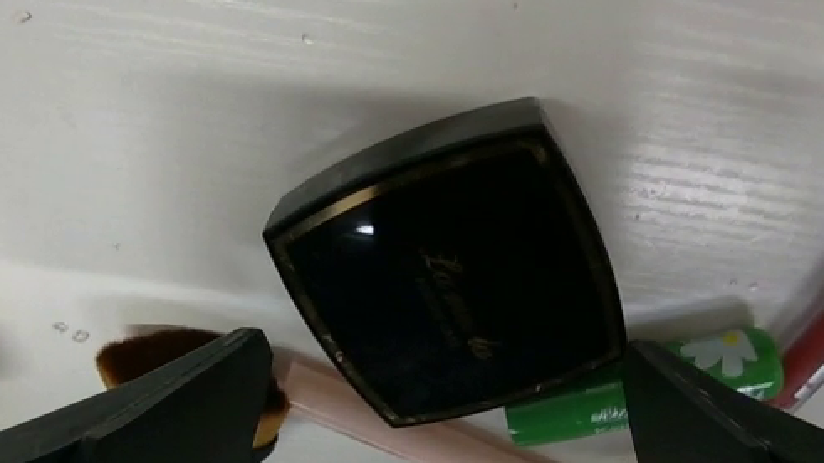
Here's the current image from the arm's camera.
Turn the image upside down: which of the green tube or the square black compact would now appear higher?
The green tube

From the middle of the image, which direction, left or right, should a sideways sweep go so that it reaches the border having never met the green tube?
Left

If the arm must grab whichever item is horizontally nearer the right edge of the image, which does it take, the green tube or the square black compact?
The green tube

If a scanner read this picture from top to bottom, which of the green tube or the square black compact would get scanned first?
The square black compact

